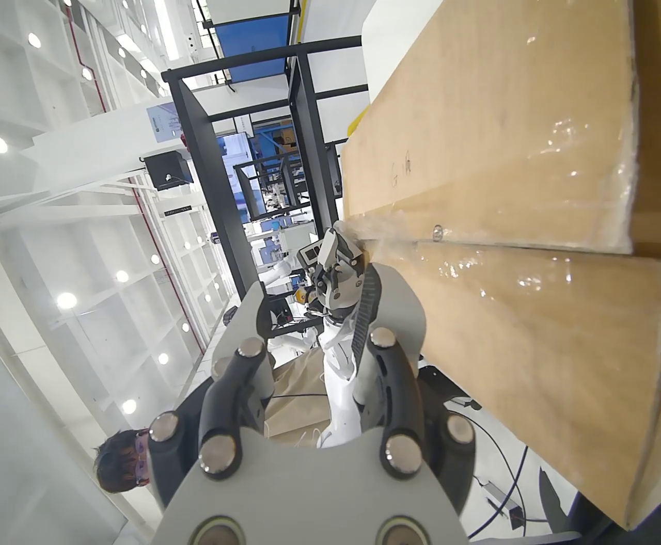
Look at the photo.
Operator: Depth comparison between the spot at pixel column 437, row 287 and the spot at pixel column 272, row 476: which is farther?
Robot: Comparing the spot at pixel column 437, row 287 with the spot at pixel column 272, row 476, the object at greater depth is the spot at pixel column 437, row 287.
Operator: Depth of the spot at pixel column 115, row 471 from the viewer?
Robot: The camera sees the spot at pixel column 115, row 471 at a depth of 0.64 m.
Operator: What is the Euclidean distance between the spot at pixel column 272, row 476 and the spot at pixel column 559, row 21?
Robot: Going straight from the spot at pixel column 272, row 476 to the spot at pixel column 559, row 21 covers 0.15 m.
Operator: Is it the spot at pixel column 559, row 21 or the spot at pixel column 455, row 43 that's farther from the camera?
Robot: Between the spot at pixel column 559, row 21 and the spot at pixel column 455, row 43, the one lying at greater depth is the spot at pixel column 455, row 43.
